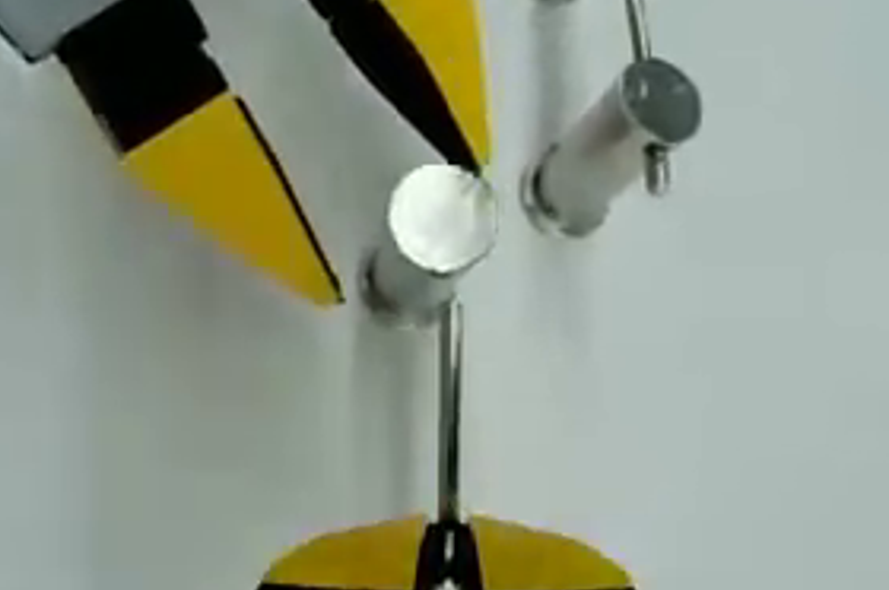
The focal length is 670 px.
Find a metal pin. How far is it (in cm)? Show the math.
Pixel: (436, 239)
Edges: (384, 229), (473, 265)
Apparent size = √((473 − 384)² + (265 − 229)²) = 96 px
Real size ≈ 1.6 cm
Depth = focal length × real size / apparent size = 670 × 1.6 / 96 = 11.2 cm
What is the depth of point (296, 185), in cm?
18.2
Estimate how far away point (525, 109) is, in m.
0.197
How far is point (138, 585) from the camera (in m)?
0.147
